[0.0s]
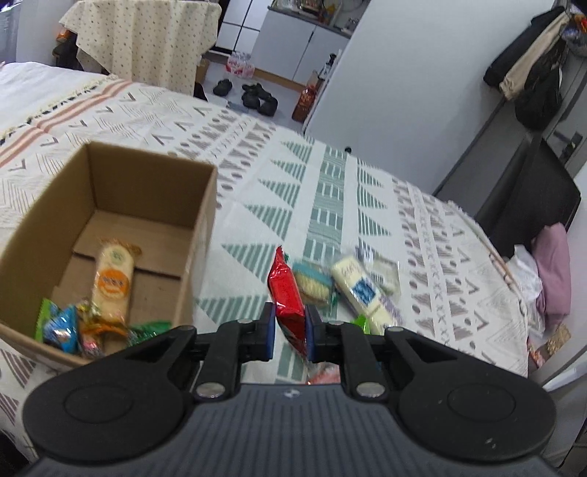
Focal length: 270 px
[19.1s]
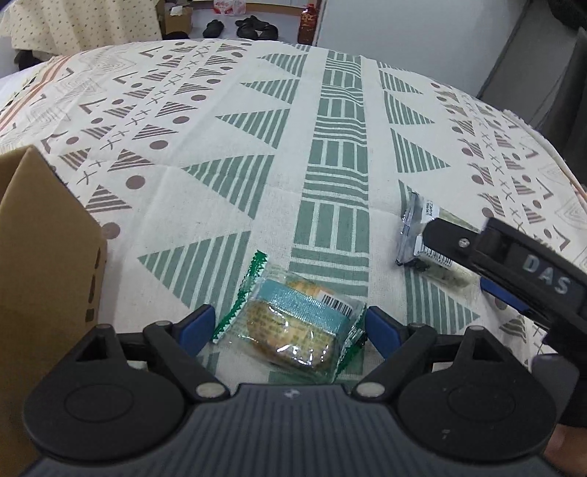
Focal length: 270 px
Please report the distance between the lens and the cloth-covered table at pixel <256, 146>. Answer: 224mm
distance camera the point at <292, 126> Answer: 246mm
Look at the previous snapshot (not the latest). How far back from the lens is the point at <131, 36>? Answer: 504mm
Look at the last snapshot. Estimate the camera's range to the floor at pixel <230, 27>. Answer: 1398mm
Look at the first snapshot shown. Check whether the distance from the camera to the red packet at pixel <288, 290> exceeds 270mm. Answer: nope
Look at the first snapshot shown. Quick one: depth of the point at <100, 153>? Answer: 212mm
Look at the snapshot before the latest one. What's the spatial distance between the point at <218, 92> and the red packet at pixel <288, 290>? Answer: 1968mm
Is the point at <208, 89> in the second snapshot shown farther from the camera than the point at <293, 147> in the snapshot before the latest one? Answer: nope
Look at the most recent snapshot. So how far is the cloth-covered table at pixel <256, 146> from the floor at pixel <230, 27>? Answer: 1870mm
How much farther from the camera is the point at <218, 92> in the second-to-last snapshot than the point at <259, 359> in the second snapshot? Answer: 1545mm
